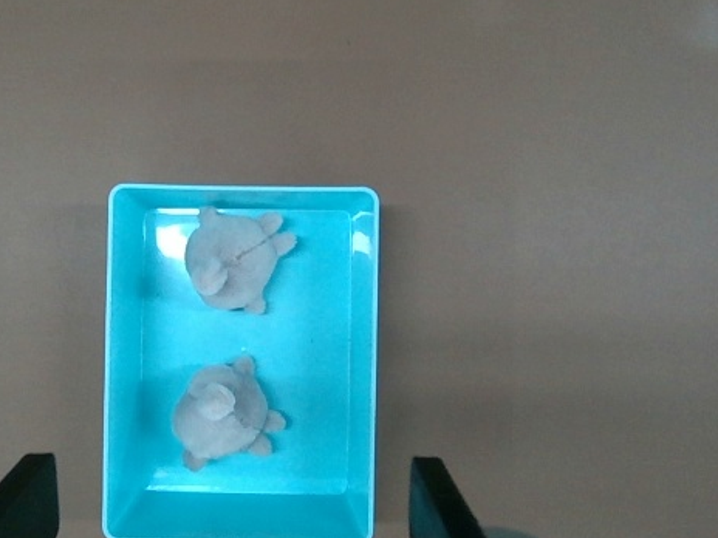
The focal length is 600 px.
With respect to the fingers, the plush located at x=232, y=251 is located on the left.
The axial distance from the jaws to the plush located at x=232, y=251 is 0.434 metres.
